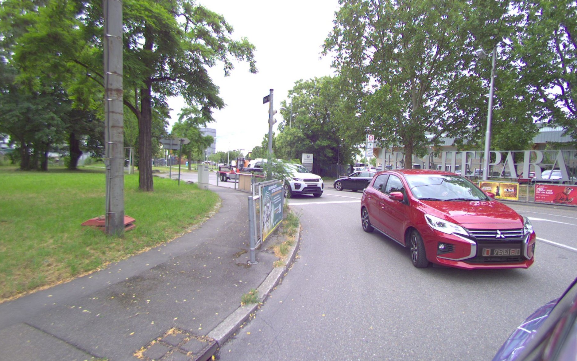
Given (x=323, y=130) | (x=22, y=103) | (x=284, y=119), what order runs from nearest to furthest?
(x=22, y=103) < (x=323, y=130) < (x=284, y=119)

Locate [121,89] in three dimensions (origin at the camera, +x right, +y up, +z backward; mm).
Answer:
(-2761, 1444, -4955)

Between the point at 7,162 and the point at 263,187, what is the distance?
125ft

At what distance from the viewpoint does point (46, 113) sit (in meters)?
20.1

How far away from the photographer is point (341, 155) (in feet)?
153

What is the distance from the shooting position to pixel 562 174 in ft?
77.7

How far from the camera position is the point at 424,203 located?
15.9ft

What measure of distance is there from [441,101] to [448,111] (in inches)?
227

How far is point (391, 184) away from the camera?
6351 mm

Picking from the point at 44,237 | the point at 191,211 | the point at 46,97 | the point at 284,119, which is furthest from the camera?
the point at 284,119

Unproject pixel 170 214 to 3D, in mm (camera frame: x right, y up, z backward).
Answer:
(-2628, -735, -6765)

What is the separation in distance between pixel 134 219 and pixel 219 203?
166 inches

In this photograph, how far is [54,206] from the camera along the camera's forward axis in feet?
24.0

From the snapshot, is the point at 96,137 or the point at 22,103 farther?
the point at 96,137

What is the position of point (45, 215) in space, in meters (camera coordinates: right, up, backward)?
(-5.13, -0.72, -6.35)

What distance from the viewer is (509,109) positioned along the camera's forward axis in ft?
70.3

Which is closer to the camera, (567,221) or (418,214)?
(418,214)

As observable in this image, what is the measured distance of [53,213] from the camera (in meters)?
6.50

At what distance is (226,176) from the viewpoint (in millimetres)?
29224

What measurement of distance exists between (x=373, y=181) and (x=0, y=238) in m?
6.91

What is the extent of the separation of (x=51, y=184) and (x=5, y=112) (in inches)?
412

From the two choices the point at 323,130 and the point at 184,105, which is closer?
the point at 184,105

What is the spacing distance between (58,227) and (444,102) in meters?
26.7
